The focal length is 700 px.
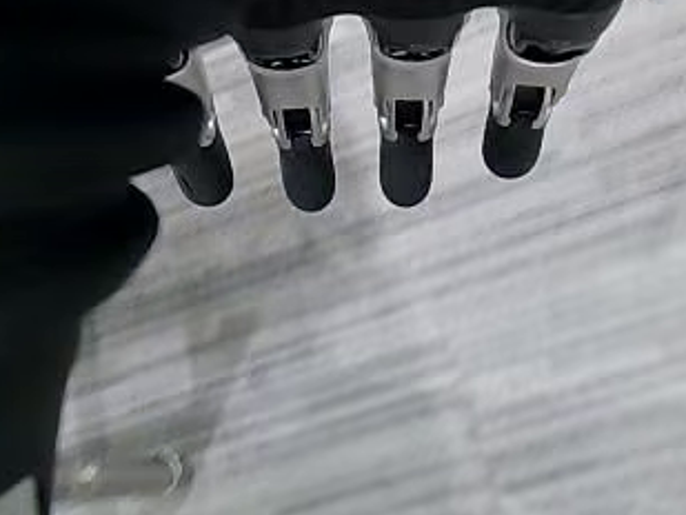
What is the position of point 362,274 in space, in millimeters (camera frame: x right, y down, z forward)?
(20, 16, 688)

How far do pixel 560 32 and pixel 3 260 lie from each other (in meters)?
0.081

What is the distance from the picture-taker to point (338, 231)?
0.703 m

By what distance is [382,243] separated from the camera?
685 mm

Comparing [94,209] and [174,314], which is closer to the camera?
[94,209]

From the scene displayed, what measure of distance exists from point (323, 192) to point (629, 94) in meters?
0.520

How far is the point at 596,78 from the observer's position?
0.636 m

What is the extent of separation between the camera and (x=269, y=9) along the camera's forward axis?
9.1 cm

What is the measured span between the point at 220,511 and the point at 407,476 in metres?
0.195

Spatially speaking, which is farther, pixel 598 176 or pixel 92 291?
pixel 598 176

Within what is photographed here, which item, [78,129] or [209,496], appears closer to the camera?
[78,129]

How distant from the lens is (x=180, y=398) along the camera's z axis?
0.739m

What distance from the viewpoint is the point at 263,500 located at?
694mm

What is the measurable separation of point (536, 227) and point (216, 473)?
1.301ft

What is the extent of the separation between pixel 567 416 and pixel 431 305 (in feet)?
0.506

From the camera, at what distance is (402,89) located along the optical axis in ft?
0.464

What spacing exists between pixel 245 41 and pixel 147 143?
5.4cm

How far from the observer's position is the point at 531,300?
0.629 meters

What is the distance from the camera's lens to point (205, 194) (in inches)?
7.90

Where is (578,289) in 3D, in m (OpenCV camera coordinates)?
(0.210, 0.028, 0.616)

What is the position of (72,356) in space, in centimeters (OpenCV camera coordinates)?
(-3.3, 1.2, 8.9)
